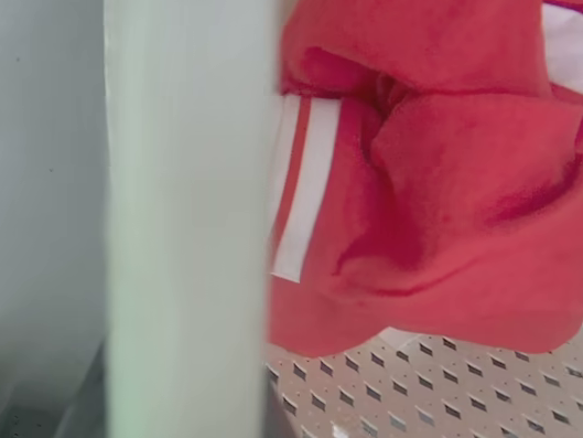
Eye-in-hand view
<question>How far apart, point to point, are the spot at x=85, y=257 and the spot at x=55, y=305? [centimetres]</question>
<answer>about 5.4 centimetres</answer>
<question>Tell me how far into the scene the spot at x=12, y=290 sits, measured from the camera. [centimetres]</question>
<answer>about 45.2 centimetres</answer>
<question>Based on this photo, what's the distance between the spot at x=81, y=163 and the spot at x=8, y=354? [centimetres]</question>
<answer>about 19.7 centimetres</answer>
<question>Please tell me the depth of the spot at x=8, y=354 as seen from the camera. [centimetres]</question>
<answer>about 46.6 centimetres</answer>
<question>How far are the spot at x=9, y=303 and the spot at x=38, y=326 from each other? [centimetres]</question>
<answer>about 3.5 centimetres</answer>
<question>Depth of the spot at x=55, y=305 from the viewer? [centimetres]</question>
<answer>about 47.2 centimetres</answer>
<question>depth of the spot at x=38, y=326
[centimetres]</question>
<answer>about 47.1 centimetres</answer>
